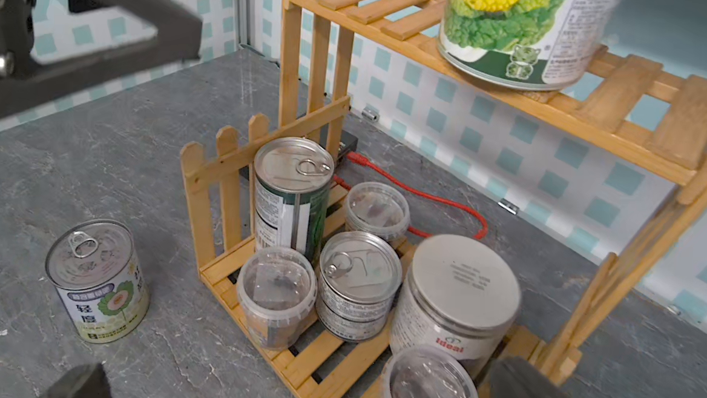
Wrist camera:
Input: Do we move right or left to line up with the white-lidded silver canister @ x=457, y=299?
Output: Hmm, right.
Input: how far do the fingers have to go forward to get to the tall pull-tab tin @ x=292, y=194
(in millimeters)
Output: Something like 249 mm.
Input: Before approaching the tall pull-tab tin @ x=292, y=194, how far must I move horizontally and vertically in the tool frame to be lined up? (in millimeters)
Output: Go 7 mm left and 96 mm down.
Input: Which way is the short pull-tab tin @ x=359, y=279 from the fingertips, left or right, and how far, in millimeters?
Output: Approximately 54 mm right.
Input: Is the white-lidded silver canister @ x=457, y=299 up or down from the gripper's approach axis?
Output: Go down.
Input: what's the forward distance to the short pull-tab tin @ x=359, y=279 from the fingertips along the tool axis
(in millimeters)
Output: Something like 226 mm.
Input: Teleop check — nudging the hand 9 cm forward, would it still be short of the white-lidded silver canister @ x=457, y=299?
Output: Yes
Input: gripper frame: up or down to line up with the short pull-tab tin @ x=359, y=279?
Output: Go down.
